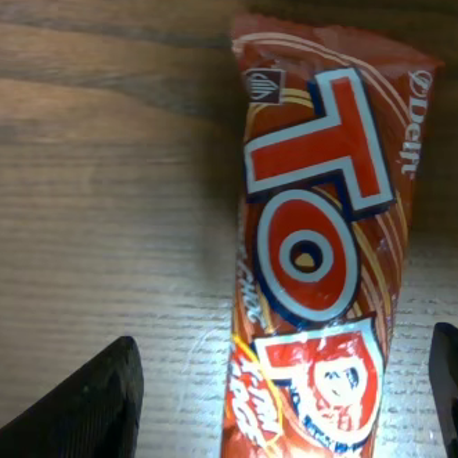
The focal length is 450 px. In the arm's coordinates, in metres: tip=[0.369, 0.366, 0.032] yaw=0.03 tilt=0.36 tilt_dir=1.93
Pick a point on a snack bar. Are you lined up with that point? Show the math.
Snack bar: pixel (320, 264)
Where the gripper would land: (283, 341)
Offset right in the image ≈ 0.010 m
Offset up in the image ≈ 0.020 m
Image right, in the arm's axes = (cos(yaw), sin(yaw)) = (cos(0.03), sin(0.03)) = (1.000, 0.030)
Image up, in the arm's axes = (-sin(yaw), cos(yaw)) = (-0.030, 1.000)
Move = offset right × image right + offset up × image up = 0.010 × (1.000, 0.030) + 0.020 × (-0.030, 1.000) = (0.009, 0.020) m
Goal = tip + move = (0.369, 0.366) + (0.009, 0.020) = (0.378, 0.386) m
Length of the move = √(0.009² + 0.020²) = 0.022 m
Lined up (within 0.02 m)? 0.022 ≥ 0.02, so no
